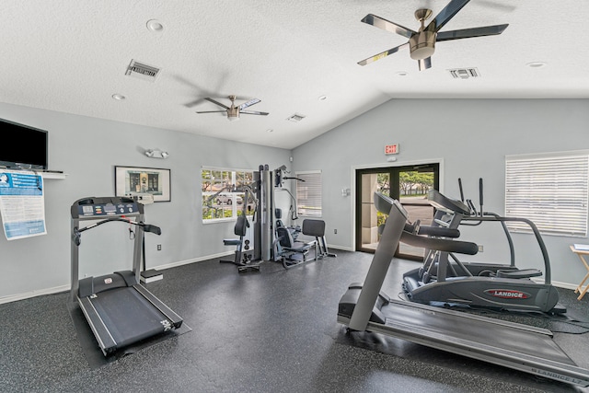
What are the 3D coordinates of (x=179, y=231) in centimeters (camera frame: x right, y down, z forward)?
(-238, 72, 516)

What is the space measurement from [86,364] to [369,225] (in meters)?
5.62

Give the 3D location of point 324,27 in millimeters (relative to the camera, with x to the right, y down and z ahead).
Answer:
(333, -1885, 2791)

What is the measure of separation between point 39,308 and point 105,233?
4.28ft

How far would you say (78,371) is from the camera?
2111 mm

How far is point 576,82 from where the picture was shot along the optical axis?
319 cm

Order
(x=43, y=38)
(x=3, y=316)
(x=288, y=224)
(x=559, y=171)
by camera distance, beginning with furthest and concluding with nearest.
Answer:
(x=288, y=224) → (x=559, y=171) → (x=3, y=316) → (x=43, y=38)

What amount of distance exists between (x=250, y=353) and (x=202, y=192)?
392 cm

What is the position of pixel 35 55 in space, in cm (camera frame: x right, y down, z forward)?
(-284, -154, 274)

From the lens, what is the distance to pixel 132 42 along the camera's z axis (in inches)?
109

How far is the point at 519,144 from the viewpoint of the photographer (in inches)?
164

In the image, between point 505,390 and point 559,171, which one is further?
point 559,171

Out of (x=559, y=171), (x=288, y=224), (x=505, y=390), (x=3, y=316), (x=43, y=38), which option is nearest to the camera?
(x=505, y=390)

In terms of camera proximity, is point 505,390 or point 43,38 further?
point 43,38

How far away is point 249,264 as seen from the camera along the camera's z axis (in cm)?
504

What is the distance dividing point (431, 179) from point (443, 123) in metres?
1.11

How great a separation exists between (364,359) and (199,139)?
16.5ft

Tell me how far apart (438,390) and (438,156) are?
425 centimetres

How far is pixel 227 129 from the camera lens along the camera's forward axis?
5418mm

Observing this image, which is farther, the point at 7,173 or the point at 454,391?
the point at 7,173

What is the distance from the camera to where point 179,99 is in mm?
4000

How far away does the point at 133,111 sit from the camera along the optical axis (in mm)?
4152

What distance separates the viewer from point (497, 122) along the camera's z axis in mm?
4336
